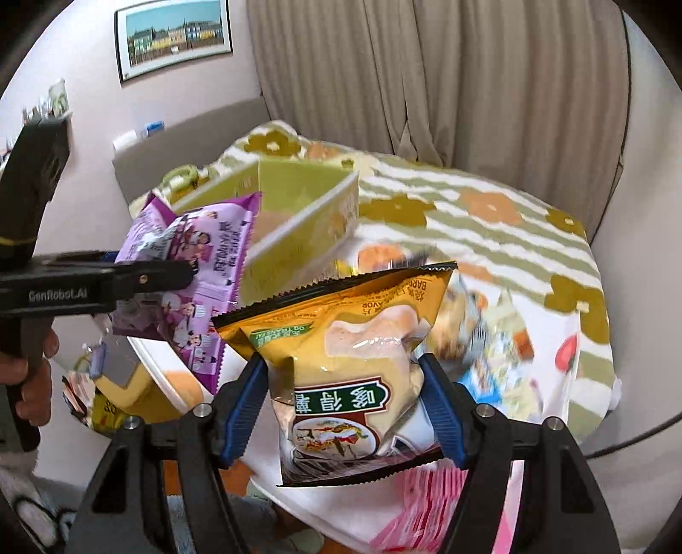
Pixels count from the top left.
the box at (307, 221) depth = 32 cm
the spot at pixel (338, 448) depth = 9 cm
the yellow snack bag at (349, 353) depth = 9 cm
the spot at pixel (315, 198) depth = 49 cm
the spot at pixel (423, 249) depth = 70 cm
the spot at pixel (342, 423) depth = 9 cm
